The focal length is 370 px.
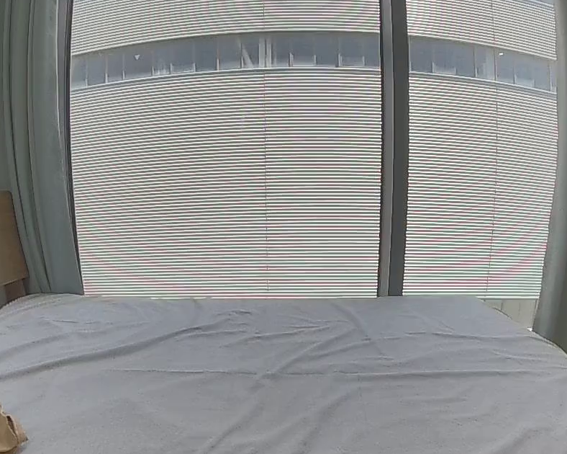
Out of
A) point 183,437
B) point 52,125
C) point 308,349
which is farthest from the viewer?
point 52,125

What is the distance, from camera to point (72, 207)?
5.072 feet

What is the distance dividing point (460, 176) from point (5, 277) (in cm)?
192.4

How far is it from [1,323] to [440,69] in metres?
1.914

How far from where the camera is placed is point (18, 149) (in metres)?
1.387

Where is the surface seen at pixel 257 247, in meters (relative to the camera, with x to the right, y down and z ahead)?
(-0.110, 0.084, 1.569)

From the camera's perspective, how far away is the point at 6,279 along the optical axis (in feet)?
4.371

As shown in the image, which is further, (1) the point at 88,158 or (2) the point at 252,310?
(1) the point at 88,158

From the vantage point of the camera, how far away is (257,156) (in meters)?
1.558

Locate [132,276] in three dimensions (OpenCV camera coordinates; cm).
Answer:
(-66.6, 20.1, 156.8)

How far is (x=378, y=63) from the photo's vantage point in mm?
1547

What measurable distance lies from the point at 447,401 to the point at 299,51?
4.668ft

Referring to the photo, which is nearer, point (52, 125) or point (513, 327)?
point (513, 327)

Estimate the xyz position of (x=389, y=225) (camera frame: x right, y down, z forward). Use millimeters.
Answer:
(426, -15, 1486)

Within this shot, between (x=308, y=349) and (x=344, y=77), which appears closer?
(x=308, y=349)

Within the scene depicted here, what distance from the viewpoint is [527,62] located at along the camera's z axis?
1.411 m

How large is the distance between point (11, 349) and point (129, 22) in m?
1.426

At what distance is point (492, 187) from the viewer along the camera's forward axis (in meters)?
1.452

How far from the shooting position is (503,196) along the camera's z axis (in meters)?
1.450

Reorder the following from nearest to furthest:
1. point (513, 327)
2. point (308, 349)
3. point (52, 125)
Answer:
point (308, 349), point (513, 327), point (52, 125)

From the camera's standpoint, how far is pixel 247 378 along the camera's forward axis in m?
0.751

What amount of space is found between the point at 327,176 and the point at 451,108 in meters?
0.582

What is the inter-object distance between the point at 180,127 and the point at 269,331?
967mm
